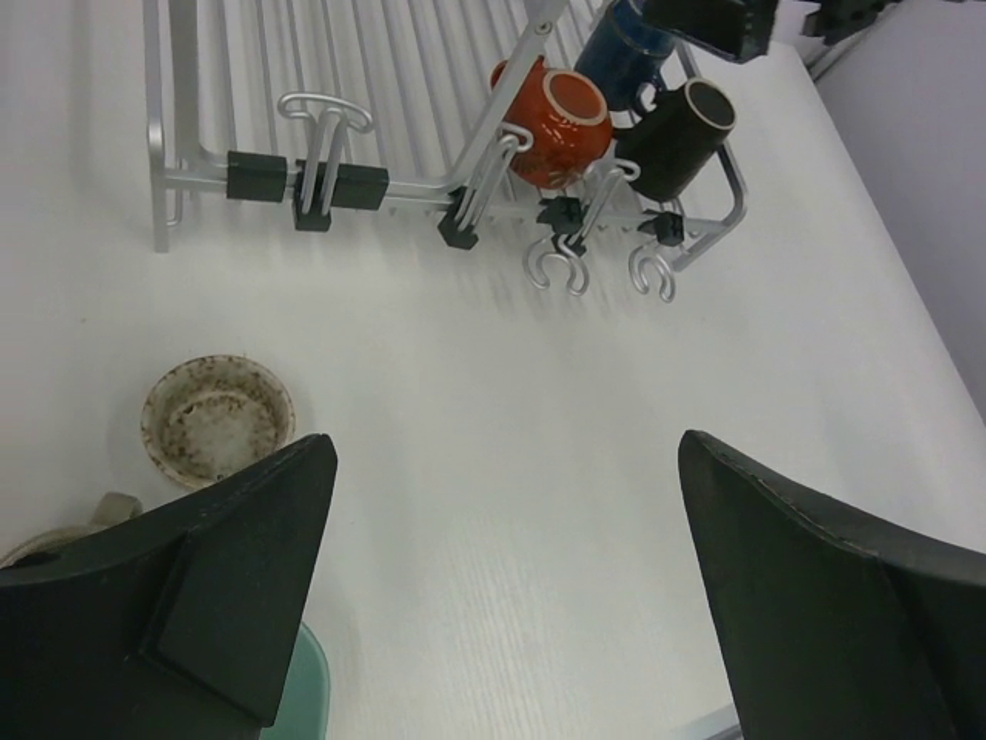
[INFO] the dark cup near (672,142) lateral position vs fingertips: 12.6 centimeters to the right
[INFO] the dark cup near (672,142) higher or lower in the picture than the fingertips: higher
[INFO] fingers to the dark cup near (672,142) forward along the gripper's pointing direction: 34.6 centimeters
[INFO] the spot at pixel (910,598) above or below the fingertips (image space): below
